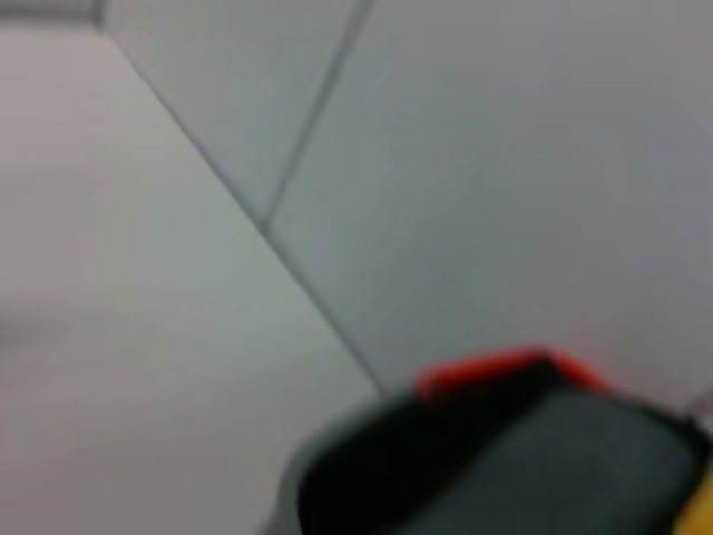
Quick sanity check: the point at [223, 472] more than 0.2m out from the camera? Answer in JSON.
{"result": true}
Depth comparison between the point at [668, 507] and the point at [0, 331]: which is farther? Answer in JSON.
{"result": "point at [0, 331]"}
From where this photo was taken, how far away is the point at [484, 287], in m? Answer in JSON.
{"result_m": 0.493}
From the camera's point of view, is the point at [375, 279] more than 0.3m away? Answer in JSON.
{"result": true}
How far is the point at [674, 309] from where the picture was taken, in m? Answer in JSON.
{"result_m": 0.395}
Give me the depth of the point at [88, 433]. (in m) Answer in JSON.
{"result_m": 0.473}
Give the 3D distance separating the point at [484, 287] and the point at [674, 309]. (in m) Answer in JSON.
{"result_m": 0.135}
